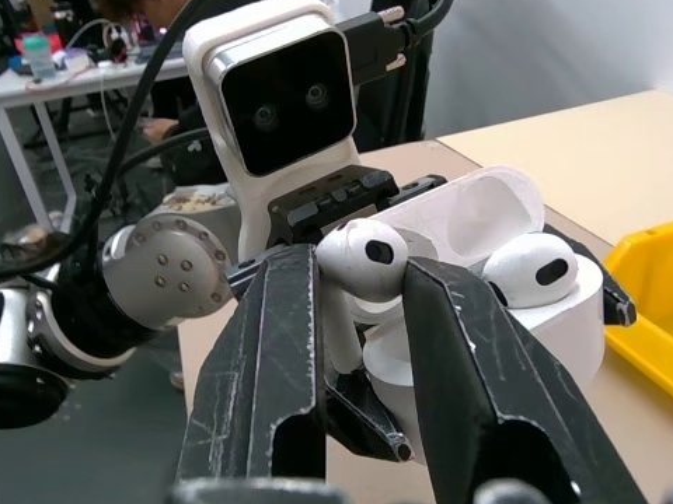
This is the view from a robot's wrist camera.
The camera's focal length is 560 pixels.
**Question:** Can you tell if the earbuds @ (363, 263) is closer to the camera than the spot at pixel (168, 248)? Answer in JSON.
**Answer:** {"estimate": true}

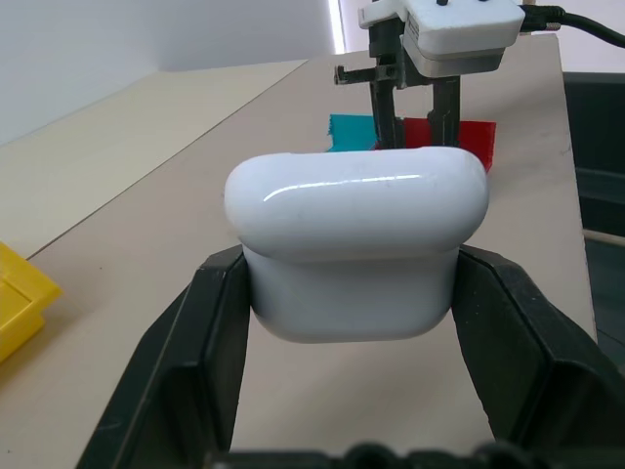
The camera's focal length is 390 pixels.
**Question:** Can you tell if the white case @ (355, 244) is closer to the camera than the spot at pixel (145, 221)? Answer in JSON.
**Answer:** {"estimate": true}

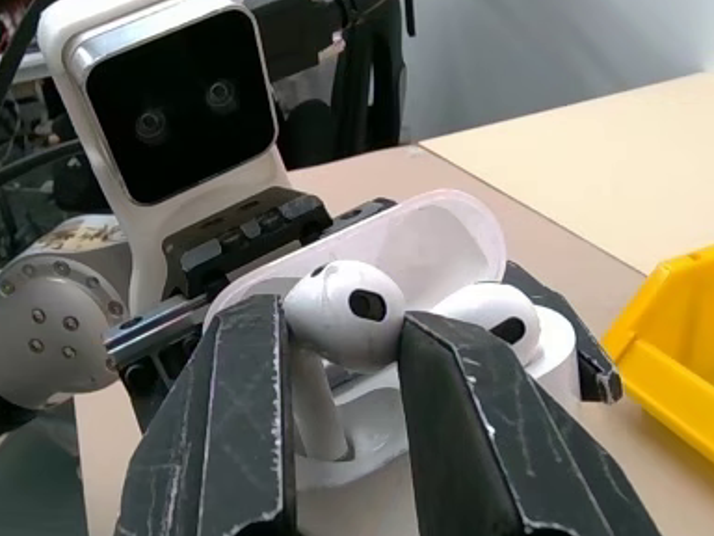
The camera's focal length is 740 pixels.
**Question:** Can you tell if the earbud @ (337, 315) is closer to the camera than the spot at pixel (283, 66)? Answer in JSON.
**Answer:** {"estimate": true}

